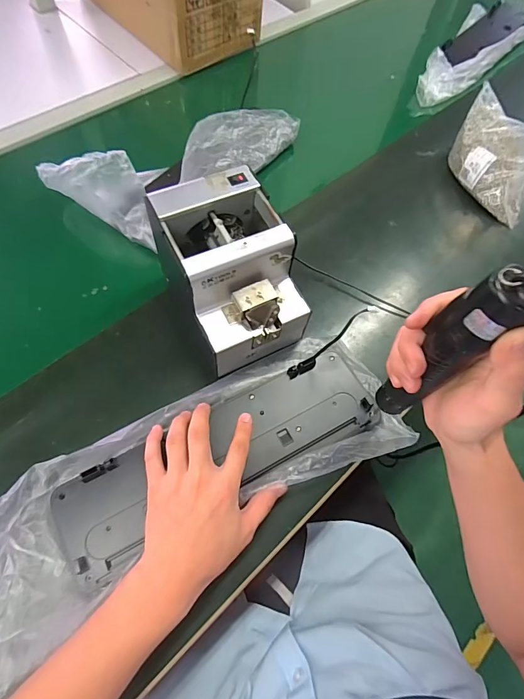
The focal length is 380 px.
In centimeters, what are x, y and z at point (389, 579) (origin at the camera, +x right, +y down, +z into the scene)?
(16.4, 29.7, 48.9)

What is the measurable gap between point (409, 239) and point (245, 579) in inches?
21.08

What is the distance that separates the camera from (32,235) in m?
1.322

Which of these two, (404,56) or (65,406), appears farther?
(404,56)

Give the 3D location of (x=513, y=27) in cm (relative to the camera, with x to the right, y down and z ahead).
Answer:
(58.9, -75.5, 89.0)

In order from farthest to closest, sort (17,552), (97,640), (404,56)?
(404,56), (17,552), (97,640)

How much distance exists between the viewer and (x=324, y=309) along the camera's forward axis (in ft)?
1.768

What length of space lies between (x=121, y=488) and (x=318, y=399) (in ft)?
0.790

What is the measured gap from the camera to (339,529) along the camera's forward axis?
545 mm

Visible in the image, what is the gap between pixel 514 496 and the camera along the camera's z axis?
0.318m

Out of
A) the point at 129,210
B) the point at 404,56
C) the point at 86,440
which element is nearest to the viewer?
the point at 86,440

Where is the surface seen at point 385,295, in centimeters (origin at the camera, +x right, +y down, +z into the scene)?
(18.2, -8.0, 56.0)

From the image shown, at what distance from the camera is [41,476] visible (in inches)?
15.80

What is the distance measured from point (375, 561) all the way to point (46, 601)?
392 millimetres

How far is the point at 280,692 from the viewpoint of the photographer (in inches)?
14.91

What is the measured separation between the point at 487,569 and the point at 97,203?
25.11 inches

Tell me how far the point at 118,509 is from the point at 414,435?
0.331 m

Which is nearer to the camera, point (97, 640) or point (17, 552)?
point (97, 640)

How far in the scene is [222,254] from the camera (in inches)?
15.23

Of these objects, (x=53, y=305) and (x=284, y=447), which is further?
(x=53, y=305)

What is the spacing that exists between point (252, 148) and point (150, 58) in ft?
1.100

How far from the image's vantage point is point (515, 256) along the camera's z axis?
1.975 feet

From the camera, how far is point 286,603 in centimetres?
48.0
